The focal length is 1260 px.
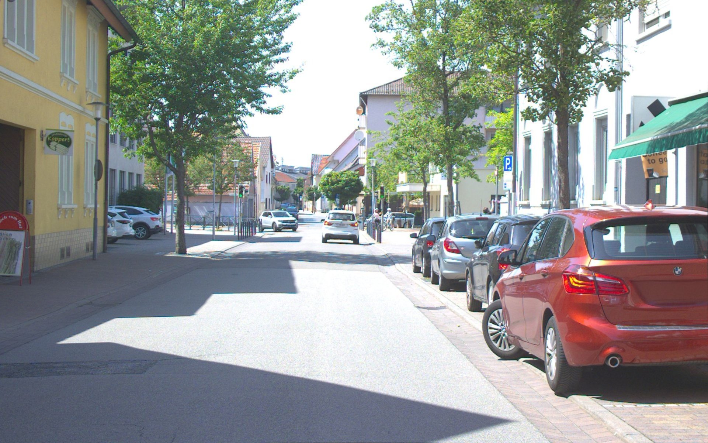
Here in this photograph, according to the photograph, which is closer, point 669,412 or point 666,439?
point 666,439

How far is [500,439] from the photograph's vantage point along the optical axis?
26.0 ft

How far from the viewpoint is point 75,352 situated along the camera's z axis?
12.3 meters

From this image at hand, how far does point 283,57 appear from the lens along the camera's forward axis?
46583 mm

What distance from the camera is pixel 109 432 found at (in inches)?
303

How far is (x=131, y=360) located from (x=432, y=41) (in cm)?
1688

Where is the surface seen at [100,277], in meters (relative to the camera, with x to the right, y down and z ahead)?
(-5.06, 1.20, 25.44)

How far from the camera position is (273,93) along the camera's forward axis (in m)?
43.6

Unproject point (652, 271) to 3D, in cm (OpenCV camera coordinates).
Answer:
(238, 42, 997)

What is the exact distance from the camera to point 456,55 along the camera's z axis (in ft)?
94.4

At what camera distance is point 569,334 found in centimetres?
1020

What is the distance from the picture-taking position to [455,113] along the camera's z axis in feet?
95.1

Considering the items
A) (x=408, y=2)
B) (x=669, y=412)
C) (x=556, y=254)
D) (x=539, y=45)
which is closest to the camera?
(x=669, y=412)

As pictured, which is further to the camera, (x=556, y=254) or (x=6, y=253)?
(x=6, y=253)

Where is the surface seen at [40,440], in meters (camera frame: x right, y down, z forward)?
(-1.83, 1.30, 7.41)

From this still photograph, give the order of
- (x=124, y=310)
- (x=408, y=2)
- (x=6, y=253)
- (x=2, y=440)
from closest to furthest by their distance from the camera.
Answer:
(x=2, y=440) < (x=124, y=310) < (x=6, y=253) < (x=408, y=2)

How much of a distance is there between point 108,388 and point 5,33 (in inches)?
644

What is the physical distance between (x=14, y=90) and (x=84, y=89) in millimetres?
8836

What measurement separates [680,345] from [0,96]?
17622mm

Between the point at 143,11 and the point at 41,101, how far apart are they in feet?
45.8

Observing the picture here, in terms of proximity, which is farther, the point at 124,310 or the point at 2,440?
the point at 124,310

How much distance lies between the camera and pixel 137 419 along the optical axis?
27.2ft

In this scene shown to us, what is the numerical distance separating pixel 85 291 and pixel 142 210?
128 ft
